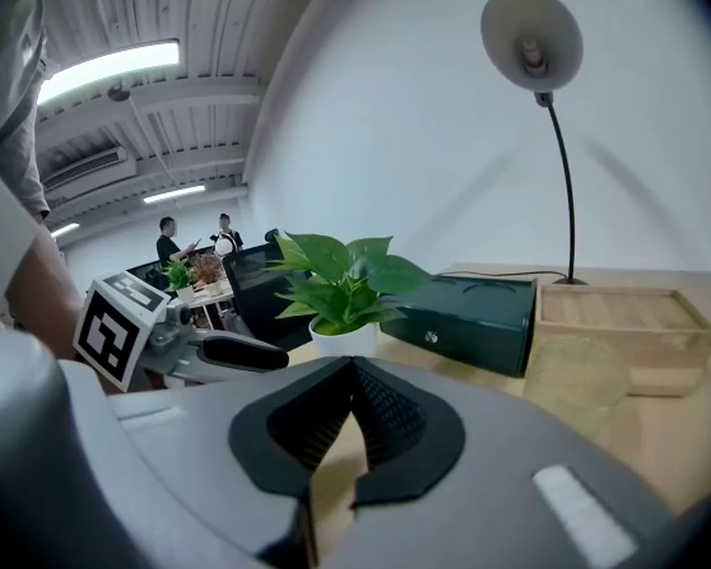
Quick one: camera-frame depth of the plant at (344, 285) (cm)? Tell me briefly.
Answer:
Looks like 23.3 centimetres.
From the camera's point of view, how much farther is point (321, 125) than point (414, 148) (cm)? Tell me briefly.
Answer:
Point (321, 125) is farther by 37.0 centimetres.
